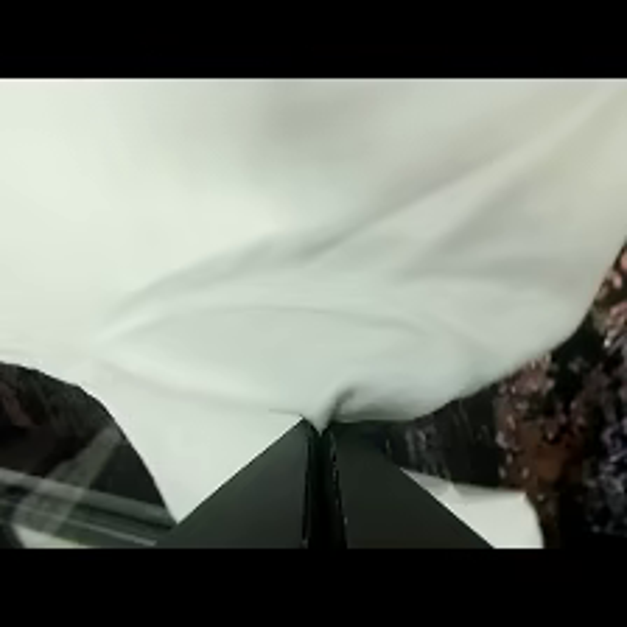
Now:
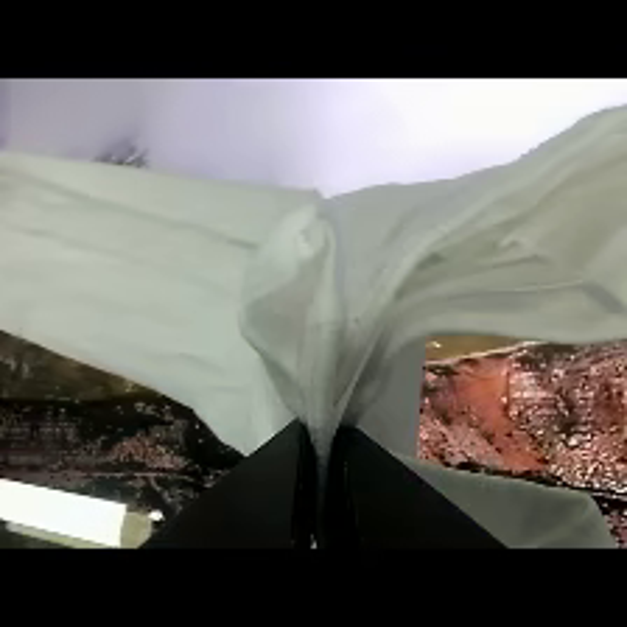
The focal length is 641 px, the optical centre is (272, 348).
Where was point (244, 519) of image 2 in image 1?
on the gripper
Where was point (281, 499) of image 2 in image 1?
on the gripper
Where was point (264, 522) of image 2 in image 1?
on the gripper
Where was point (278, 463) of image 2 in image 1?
on the gripper
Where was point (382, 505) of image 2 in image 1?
on the gripper
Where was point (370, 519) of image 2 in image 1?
on the gripper
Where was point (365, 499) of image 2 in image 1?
on the gripper
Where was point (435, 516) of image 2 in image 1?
on the gripper
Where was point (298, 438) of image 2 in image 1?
on the gripper
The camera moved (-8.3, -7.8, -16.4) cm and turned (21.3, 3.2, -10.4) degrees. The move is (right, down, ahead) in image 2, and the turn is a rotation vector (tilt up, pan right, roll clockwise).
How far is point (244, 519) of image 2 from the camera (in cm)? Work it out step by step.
Same point in image 1: it moves with the camera, so can't triangulate
Depth ≈ 11.1 cm
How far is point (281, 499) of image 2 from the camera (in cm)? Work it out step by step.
Same point in image 1: it moves with the camera, so can't triangulate
Depth ≈ 12.0 cm
